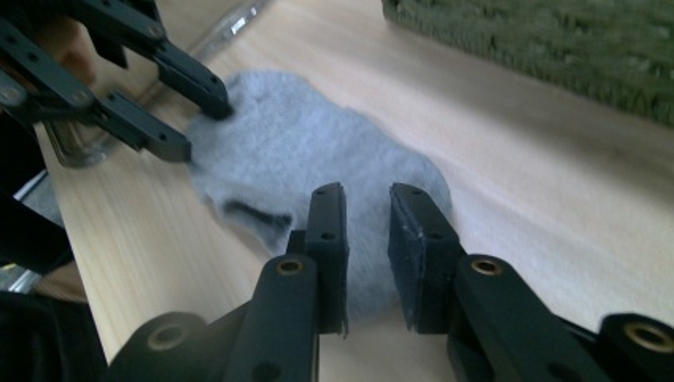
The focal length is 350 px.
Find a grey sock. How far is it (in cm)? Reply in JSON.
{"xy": [296, 144], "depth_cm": 15.3}
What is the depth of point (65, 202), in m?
0.20
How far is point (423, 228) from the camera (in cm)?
7.5
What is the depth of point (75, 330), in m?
0.24
